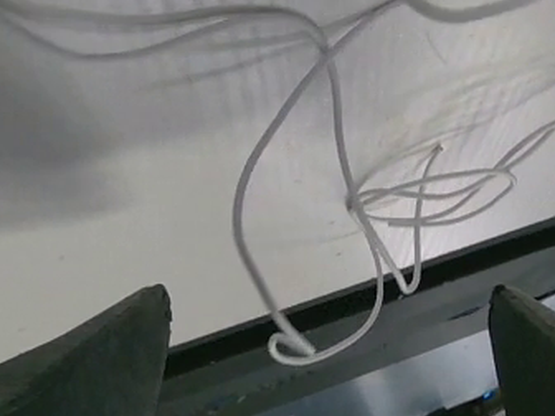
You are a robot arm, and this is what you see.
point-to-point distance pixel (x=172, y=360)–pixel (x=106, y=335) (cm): 19.0
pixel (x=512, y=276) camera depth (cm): 34.6
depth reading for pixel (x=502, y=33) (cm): 14.8
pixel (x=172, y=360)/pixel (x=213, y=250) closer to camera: pixel (x=213, y=250)
